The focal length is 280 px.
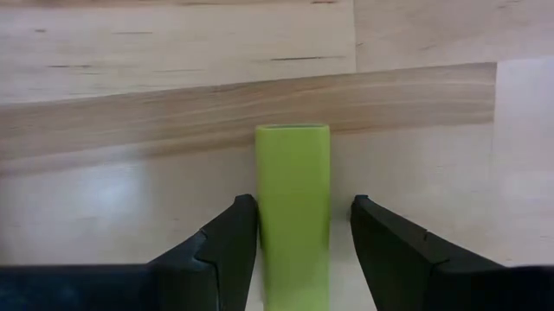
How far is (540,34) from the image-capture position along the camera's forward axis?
97 mm

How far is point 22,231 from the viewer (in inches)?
4.11

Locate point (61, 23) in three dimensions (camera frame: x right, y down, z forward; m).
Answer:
(-0.070, -0.044, 0.089)

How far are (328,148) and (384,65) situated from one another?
0.119 ft

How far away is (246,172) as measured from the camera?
103mm

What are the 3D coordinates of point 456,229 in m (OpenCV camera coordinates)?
(0.071, 0.029, 0.112)

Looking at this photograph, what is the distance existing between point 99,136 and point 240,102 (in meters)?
0.051

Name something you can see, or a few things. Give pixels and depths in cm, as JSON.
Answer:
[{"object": "yellow-green block", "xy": [293, 217], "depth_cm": 9.2}]

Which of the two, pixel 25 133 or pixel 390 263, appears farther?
pixel 25 133

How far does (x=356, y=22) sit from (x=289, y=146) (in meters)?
0.048

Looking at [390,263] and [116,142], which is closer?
[390,263]

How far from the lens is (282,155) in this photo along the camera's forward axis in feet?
0.289

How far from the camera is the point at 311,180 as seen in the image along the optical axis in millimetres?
90

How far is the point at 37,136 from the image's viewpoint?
0.097 metres

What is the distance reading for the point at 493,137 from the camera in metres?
0.104

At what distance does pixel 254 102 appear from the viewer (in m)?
0.098

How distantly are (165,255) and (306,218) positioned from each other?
0.046 meters
